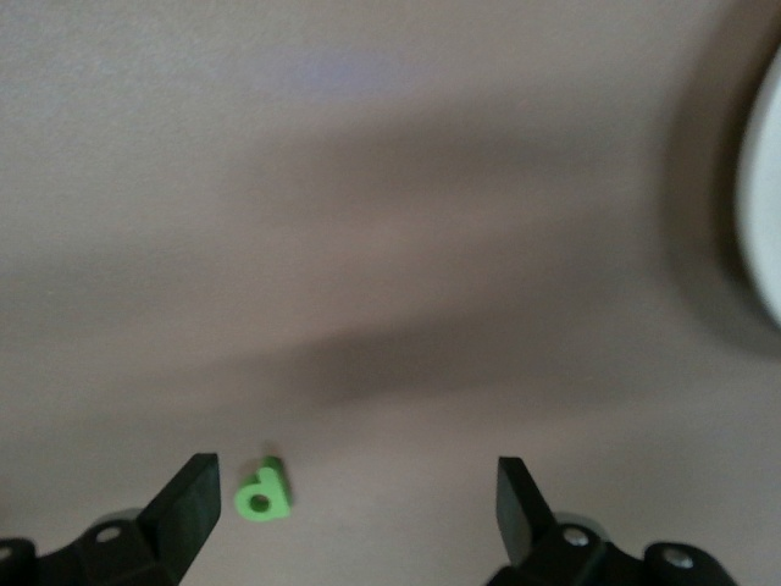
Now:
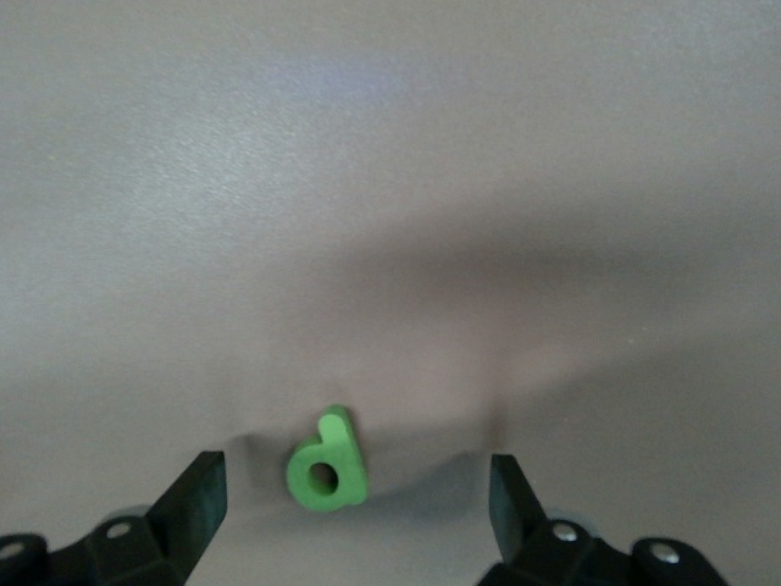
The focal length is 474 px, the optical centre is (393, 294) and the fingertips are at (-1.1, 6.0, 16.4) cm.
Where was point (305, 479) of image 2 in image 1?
[247, 503]
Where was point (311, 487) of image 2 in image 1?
[251, 508]
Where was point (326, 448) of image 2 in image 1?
[262, 486]
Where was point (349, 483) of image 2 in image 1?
[278, 505]
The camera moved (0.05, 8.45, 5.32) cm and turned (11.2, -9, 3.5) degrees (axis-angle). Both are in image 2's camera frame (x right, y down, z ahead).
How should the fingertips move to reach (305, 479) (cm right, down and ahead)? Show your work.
Match in image 1: (247, 503)
Lens distortion: small
Without the rotation = (247, 503) rotated by (-11.2, 9, -3.5) degrees = (330, 623)
Parallax in y = 623 - 479 = 144 px
Pixels from centre = 623 - 294 = 329 px
Depth = (focal length * move down - pixels from centre * move ahead) / parallax = (474 * 8.45 - 329 * 5.32) / 144 = (4005.3 - 1750.28) / 144 = 2255.02 / 144 = 15.7 cm
Right of the camera = (x - centre x) * depth / focal length = (305 - 393) * 15.7 / 474 = -2.9 cm
Down from the camera = (y - centre y) * depth / focal length = (479 - 294) * 15.7 / 474 = 6.1 cm
Offset = (right, down, depth) - fingertips = (-2.9, 6.1, 15.7) - (-1.1, 6.0, 16.4) = (-1.8, 0.1, -0.7) cm
Between the fingers? yes
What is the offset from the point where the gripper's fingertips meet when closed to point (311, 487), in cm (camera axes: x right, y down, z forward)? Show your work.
Match in image 1: (251, 508)
Lens distortion: small
Without the rotation = (251, 508) rotated by (-11.2, 9, -3.5) degrees = (335, 629)
Parallax in y = 629 - 487 = 142 px
Pixels from centre = 629 - 294 = 335 px
Depth = (focal length * move down - pixels from centre * move ahead) / parallax = (474 * 8.45 - 335 * 5.32) / 142 = (4005.3 - 1782.2) / 142 = 2223.1 / 142 = 15.7 cm
Right of the camera = (x - centre x) * depth / focal length = (311 - 393) * 15.7 / 474 = -2.7 cm
Down from the camera = (y - centre y) * depth / focal length = (487 - 294) * 15.7 / 474 = 6.4 cm
Offset = (right, down, depth) - fingertips = (-2.7, 6.4, 15.7) - (-1.1, 6.0, 16.4) = (-1.6, 0.4, -0.7) cm
Between the fingers? yes
